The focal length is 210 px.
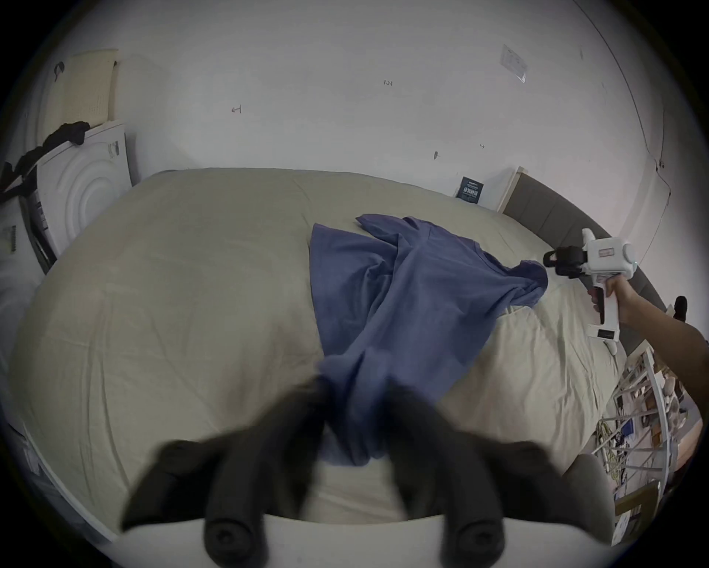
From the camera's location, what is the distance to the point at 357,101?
2.216 ft

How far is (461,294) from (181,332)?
1.335ft

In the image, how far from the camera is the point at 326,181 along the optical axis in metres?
0.637

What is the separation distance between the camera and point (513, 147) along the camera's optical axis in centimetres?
82.0

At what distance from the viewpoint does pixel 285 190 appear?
51.7 cm

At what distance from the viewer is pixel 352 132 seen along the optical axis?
0.778 meters

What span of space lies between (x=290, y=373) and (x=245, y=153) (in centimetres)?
99.5

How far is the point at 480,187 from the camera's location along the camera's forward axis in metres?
1.013

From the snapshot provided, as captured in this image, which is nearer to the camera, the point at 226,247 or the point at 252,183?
the point at 226,247

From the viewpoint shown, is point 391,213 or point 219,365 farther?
point 391,213

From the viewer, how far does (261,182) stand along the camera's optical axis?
1.782 ft

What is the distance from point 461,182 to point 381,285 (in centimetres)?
105.8

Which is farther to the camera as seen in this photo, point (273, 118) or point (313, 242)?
point (273, 118)

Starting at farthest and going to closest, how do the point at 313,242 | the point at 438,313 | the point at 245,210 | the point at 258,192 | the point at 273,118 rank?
1. the point at 273,118
2. the point at 258,192
3. the point at 245,210
4. the point at 313,242
5. the point at 438,313

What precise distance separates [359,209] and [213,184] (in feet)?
1.483

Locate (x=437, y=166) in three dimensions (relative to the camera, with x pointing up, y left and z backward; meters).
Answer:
(0.614, -0.427, -0.926)

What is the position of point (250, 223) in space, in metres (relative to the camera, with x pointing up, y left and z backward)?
(0.121, 0.207, -0.372)

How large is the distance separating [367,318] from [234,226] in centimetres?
31.1

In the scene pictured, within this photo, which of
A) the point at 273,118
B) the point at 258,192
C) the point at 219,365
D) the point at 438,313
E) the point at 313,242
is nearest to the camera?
the point at 219,365

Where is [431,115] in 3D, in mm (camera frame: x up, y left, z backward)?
(794, -359, -735)

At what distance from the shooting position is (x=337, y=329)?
0.812 feet

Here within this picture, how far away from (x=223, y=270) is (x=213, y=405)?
0.634 ft

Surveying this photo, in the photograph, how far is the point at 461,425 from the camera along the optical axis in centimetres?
18.7
